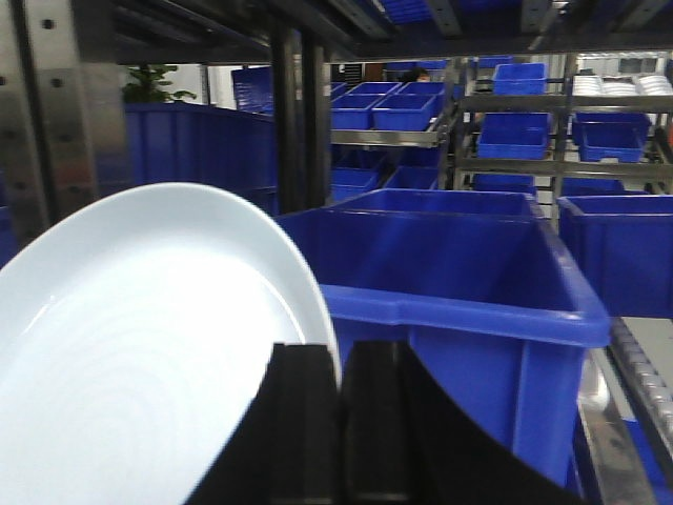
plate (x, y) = (x=148, y=347)
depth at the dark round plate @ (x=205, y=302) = no dark round plate in view
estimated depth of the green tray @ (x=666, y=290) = not found
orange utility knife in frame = no
